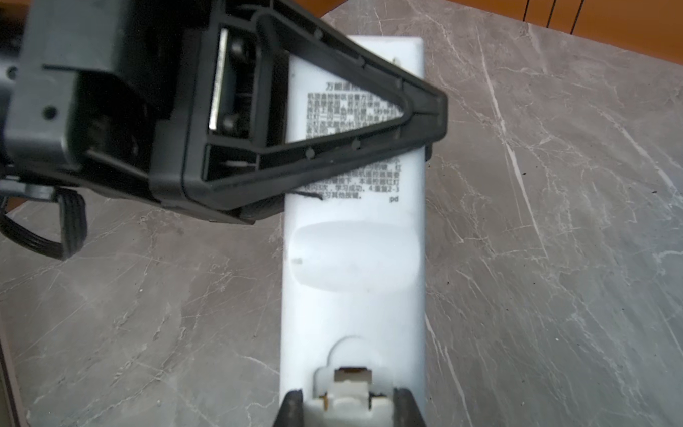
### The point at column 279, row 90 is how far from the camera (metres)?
0.118 metres.

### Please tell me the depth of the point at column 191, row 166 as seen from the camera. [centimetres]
Its depth is about 9.1 centimetres.

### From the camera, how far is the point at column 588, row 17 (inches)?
Looks like 17.6 inches.

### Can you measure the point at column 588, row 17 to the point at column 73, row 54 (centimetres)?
About 58.7 centimetres.

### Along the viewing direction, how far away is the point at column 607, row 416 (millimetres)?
I'd estimate 211 millimetres.

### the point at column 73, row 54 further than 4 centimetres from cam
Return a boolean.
true

